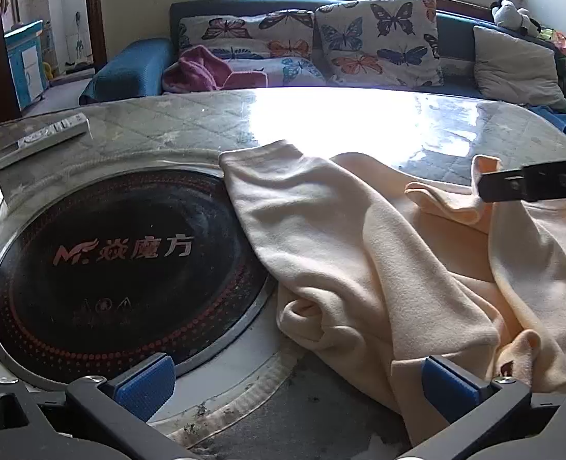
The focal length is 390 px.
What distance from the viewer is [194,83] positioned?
4.203 feet

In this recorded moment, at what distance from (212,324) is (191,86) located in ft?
4.083

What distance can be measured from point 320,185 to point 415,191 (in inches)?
2.87

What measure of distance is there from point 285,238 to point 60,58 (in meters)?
4.275

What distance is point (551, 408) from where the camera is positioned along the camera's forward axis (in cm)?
7.0

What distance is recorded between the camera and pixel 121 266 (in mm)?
253

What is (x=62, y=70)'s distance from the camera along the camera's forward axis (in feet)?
11.141

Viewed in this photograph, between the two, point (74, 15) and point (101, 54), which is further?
point (74, 15)

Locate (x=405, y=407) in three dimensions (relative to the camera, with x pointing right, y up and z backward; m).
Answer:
(0.052, -0.075, -0.146)

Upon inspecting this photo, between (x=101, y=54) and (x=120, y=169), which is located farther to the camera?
(x=101, y=54)

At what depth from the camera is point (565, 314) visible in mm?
184

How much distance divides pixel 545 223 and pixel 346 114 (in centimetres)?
27.0

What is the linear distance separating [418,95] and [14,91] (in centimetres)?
244.7

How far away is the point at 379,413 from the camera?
168 mm

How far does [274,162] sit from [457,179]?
177 millimetres

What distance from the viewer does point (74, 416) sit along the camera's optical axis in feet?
0.258

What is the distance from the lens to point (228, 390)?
7.14 inches

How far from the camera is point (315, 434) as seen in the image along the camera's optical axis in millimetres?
161

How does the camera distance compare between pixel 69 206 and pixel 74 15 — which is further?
pixel 74 15

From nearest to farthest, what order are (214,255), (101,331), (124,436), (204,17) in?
(124,436), (101,331), (214,255), (204,17)

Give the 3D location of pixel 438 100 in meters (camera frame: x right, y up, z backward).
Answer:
(0.237, 0.205, -0.539)

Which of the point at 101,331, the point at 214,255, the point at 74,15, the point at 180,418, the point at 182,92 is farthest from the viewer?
the point at 74,15

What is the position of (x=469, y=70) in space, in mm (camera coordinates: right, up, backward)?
(1021, 909, -1829)
